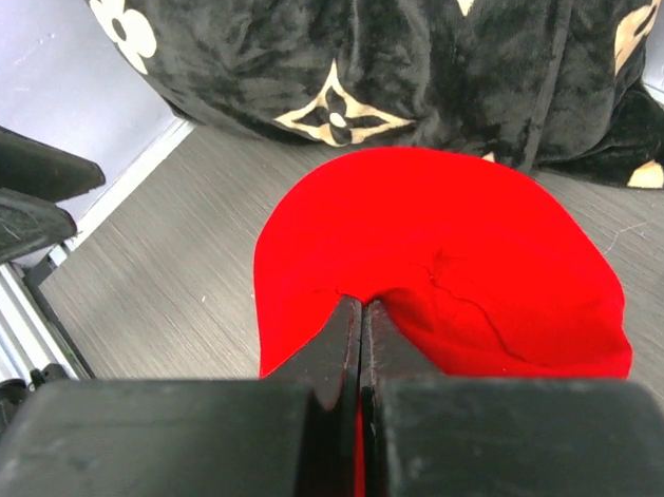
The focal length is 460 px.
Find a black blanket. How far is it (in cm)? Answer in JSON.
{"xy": [488, 74], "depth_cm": 37.3}
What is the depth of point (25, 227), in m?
0.194
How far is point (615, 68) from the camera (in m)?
0.385
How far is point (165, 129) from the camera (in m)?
0.732
